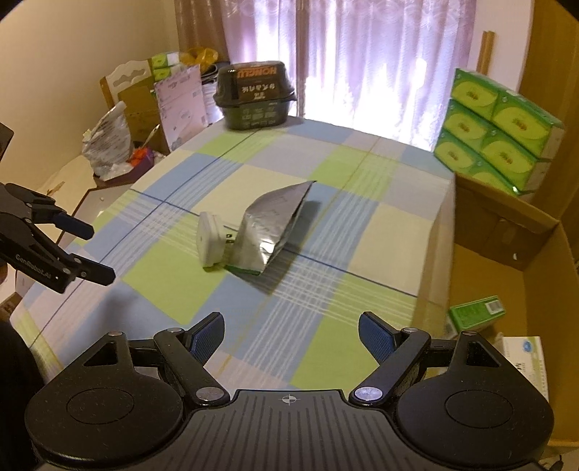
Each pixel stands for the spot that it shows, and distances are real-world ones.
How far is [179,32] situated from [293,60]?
0.942 metres

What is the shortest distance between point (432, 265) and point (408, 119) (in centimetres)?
134.5

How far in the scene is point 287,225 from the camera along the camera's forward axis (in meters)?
0.369

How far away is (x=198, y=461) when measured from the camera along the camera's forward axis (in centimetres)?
3.5

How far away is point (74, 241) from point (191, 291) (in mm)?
311

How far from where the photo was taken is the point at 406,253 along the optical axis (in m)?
0.396

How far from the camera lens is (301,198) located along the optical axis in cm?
40.4

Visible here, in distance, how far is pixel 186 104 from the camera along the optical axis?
3.961 ft

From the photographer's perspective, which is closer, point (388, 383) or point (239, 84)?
point (388, 383)

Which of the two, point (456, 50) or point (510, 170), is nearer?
point (510, 170)

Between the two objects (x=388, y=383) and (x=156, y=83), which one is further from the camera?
(x=156, y=83)

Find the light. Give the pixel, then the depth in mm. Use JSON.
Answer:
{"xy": [209, 238], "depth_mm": 343}

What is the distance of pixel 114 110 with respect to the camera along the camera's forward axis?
0.897m

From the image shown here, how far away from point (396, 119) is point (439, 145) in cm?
94.8

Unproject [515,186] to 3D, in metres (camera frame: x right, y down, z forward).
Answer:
(0.443, -0.125, 0.380)

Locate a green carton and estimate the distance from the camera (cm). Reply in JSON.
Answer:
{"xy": [475, 313], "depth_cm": 24.0}

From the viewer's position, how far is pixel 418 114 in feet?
4.073

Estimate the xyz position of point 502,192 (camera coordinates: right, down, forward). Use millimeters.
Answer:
(313, -84, 298)

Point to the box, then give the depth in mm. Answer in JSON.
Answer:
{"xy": [507, 232], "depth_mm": 327}

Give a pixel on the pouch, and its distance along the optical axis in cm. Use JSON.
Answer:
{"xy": [271, 232], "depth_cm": 35.8}

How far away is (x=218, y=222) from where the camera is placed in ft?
1.219
